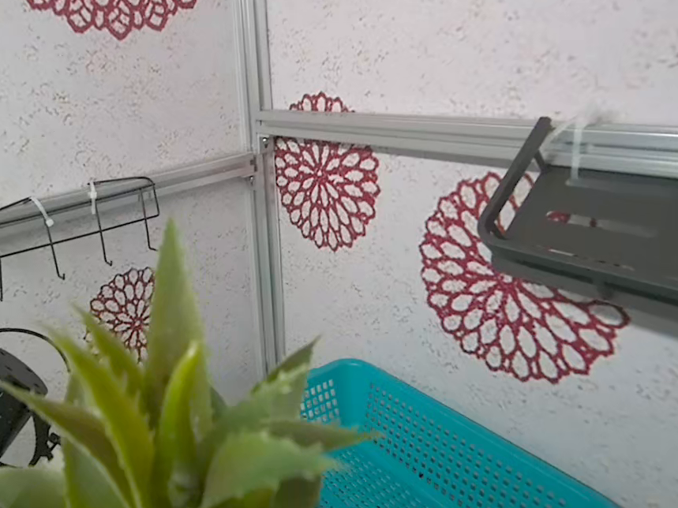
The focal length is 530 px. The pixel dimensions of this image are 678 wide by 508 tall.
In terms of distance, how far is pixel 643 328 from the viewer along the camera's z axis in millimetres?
558

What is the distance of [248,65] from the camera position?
79.0 centimetres

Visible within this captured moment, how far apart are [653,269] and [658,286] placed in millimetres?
47

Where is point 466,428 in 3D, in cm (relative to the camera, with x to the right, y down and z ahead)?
(13.3, 18.8, 68.2)

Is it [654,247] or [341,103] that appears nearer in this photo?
[654,247]

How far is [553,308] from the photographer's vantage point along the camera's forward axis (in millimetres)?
606

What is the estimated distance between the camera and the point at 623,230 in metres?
0.477

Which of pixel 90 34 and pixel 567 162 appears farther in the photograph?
pixel 90 34

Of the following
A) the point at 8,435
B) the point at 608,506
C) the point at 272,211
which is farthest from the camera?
the point at 272,211

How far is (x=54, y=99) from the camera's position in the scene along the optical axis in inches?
24.07

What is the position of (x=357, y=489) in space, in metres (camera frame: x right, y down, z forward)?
(0.016, 0.282, 0.714)

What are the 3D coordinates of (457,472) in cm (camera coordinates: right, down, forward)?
(12.6, 24.0, 69.1)

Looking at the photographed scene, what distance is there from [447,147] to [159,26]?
404 mm

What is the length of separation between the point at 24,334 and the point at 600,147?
2.179ft

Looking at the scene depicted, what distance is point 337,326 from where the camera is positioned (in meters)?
0.838

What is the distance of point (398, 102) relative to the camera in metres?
0.661

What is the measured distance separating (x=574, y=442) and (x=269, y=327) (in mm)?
472

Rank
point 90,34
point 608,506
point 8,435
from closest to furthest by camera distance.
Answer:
point 8,435, point 608,506, point 90,34

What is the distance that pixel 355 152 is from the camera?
728 mm

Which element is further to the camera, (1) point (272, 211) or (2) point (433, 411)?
(1) point (272, 211)

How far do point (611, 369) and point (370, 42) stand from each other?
1.309ft

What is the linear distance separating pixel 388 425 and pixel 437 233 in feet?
0.833

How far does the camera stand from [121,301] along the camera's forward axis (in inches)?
29.22
